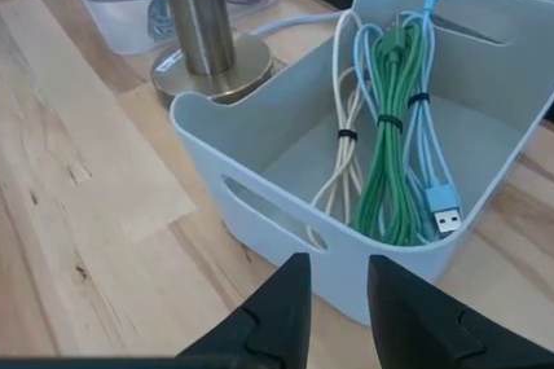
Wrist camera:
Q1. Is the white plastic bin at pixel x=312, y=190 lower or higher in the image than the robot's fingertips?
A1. Higher.

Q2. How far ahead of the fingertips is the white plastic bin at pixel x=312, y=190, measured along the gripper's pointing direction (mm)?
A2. 150 mm.

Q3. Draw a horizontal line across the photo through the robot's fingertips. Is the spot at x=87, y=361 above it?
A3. No.

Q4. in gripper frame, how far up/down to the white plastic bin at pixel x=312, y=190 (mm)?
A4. Down by 32 mm.

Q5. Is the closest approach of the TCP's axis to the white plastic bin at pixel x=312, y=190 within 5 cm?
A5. Yes.

